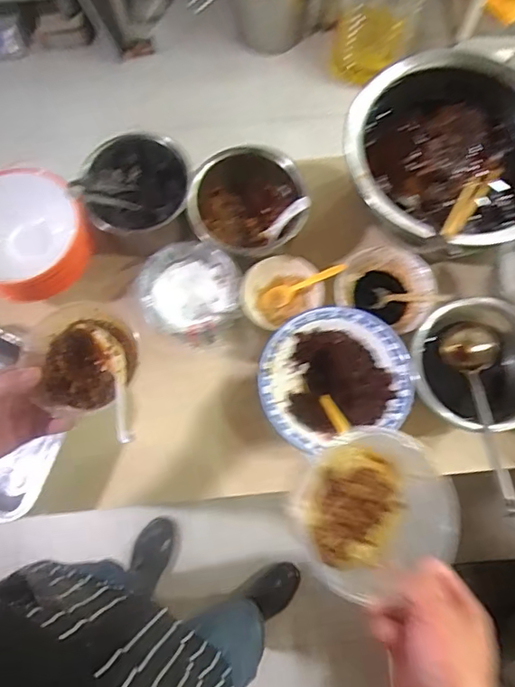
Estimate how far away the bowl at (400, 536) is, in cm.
46.1
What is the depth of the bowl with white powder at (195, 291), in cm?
73.9
